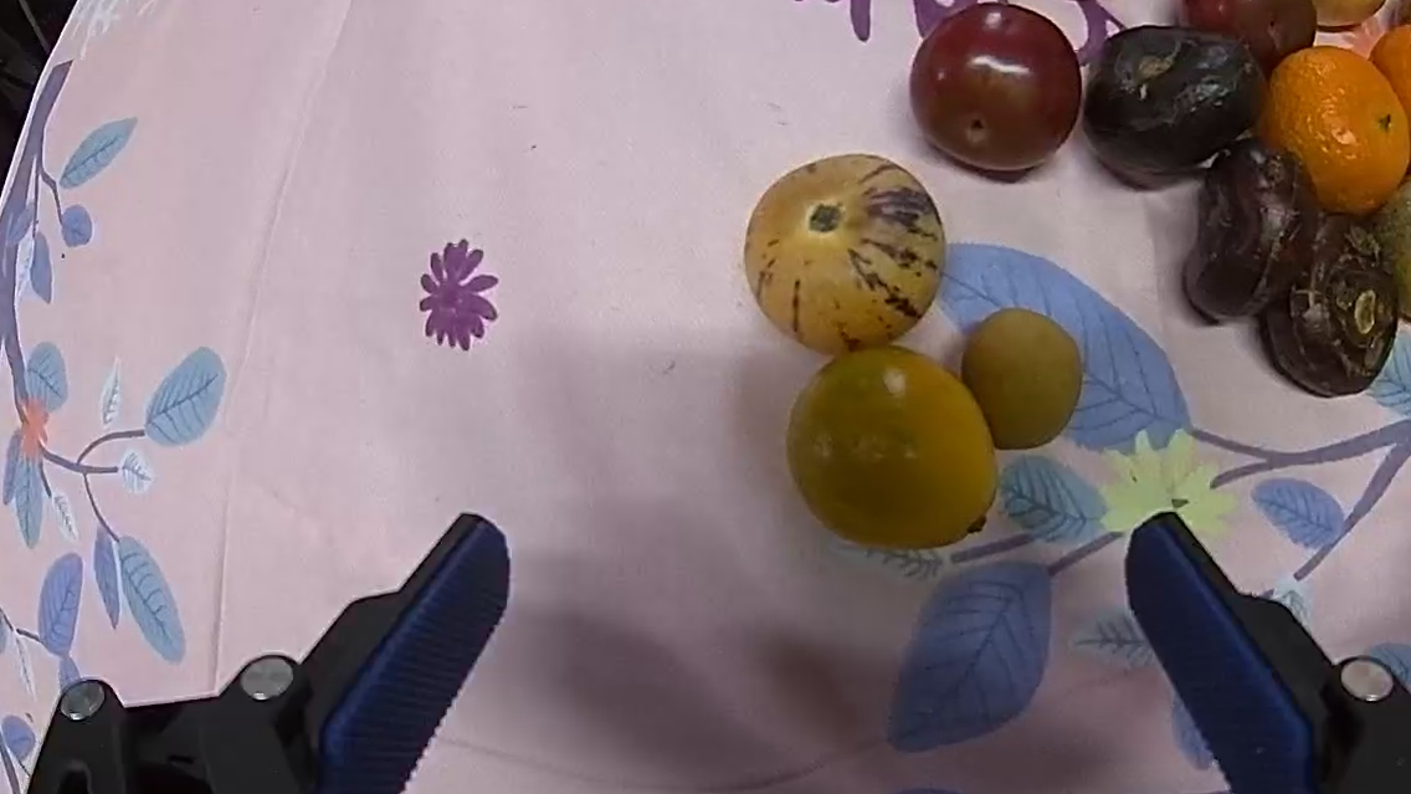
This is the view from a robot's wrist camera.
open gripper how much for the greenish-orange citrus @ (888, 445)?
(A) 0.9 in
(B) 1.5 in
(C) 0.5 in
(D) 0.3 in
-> B
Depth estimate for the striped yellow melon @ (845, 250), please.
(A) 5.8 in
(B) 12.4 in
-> A
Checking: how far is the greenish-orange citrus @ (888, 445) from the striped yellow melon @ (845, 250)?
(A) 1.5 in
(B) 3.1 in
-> A
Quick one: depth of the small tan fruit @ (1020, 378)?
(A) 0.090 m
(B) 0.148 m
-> B
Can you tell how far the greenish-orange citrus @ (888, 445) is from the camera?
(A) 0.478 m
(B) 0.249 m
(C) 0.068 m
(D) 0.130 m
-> D
